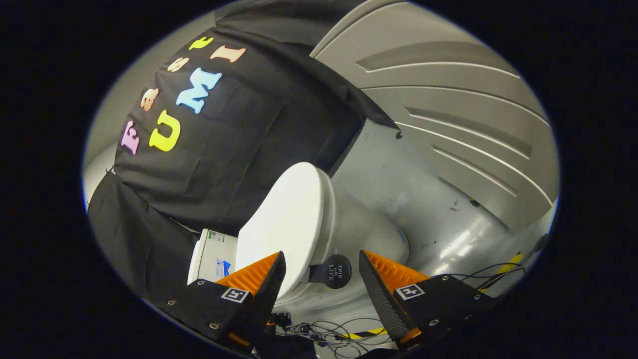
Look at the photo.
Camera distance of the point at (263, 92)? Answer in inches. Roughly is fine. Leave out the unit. 32
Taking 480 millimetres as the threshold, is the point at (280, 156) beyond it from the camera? Yes.
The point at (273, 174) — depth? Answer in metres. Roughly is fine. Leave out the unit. 1.04
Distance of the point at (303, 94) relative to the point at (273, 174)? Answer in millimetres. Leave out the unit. 632
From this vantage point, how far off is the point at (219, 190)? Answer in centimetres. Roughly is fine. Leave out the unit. 95
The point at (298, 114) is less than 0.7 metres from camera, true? No.
